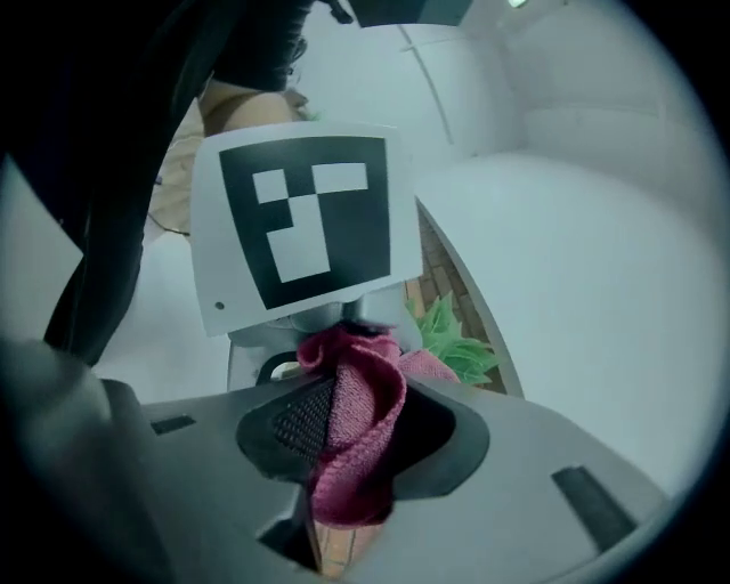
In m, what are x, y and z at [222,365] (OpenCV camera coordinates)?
(-0.367, 0.201, 0.357)

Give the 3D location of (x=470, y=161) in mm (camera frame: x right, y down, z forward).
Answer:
(1158, -1381, 1445)

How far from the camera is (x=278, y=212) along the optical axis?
2.51 inches

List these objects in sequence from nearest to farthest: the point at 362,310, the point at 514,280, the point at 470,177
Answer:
the point at 362,310, the point at 514,280, the point at 470,177

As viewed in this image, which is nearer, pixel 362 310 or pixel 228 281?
pixel 228 281

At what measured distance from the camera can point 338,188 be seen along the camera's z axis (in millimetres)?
71

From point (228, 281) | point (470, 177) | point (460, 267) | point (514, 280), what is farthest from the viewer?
point (470, 177)

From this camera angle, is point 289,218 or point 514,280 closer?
point 289,218

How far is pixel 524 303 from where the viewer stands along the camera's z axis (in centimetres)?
29.2

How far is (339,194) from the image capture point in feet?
0.24

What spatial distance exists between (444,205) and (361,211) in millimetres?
948

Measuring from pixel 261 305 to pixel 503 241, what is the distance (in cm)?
64.0

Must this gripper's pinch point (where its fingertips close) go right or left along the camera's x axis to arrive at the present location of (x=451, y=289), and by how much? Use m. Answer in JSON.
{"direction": "right", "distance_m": 0.326}

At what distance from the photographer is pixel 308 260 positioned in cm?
7.6

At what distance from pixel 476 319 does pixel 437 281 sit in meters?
0.23

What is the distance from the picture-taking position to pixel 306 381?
0.220 ft

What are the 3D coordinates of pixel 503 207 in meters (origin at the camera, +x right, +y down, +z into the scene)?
(0.610, -0.357, 0.591)

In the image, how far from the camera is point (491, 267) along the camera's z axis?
0.40 m

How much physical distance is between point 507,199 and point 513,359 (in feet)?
2.62

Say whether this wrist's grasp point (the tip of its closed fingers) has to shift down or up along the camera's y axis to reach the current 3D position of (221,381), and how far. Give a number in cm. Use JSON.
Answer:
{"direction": "down", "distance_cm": 17.6}

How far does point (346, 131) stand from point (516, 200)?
0.95 metres

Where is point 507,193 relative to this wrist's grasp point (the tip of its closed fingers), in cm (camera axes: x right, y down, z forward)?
(74.4, -54.4, 56.4)

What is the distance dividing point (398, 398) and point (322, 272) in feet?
0.22

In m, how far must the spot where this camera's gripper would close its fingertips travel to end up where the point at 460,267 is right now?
0.56

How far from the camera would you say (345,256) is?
83mm

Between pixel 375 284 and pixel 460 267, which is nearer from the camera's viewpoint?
pixel 375 284

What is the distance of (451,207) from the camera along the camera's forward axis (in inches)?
30.57
